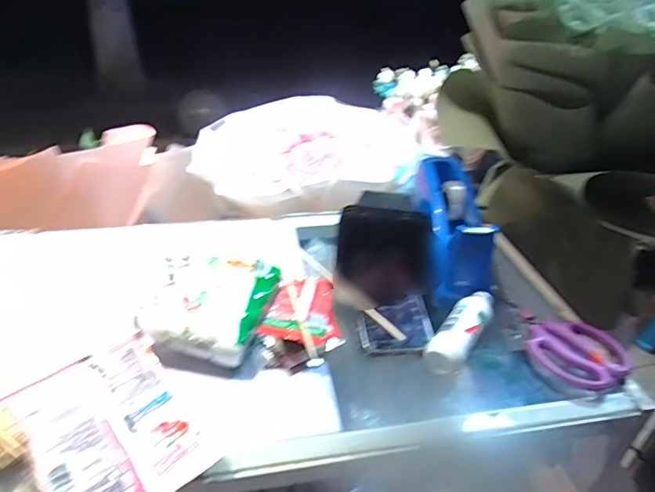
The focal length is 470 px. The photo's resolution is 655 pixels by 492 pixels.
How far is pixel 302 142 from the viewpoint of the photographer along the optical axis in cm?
102.4

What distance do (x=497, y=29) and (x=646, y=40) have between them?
215mm

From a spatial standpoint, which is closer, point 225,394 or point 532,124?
point 225,394

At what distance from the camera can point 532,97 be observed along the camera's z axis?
601 mm

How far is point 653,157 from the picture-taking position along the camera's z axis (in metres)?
0.578

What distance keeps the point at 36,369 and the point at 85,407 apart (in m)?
0.091

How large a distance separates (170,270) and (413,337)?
0.286 meters

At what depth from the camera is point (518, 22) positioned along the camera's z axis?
62.5 cm

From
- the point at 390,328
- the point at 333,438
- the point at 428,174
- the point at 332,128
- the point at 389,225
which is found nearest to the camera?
the point at 333,438

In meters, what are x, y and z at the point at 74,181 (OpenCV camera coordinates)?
(-0.454, -0.116, 0.839)

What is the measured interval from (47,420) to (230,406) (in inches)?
5.68

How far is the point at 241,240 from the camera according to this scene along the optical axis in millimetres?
661

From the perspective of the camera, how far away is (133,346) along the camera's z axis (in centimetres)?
45.5

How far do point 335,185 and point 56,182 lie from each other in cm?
48.6

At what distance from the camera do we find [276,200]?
2.812 ft

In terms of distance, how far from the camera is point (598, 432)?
0.449 metres

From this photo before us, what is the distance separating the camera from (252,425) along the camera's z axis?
1.341 feet

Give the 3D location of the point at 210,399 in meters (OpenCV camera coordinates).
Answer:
(-0.106, 0.139, 0.422)

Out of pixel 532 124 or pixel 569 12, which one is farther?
pixel 532 124

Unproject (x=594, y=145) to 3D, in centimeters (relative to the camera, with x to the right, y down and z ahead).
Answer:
(34.8, -13.1, 60.9)

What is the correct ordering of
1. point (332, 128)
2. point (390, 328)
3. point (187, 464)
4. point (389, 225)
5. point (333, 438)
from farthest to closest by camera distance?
1. point (332, 128)
2. point (389, 225)
3. point (390, 328)
4. point (333, 438)
5. point (187, 464)

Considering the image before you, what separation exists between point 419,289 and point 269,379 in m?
0.199
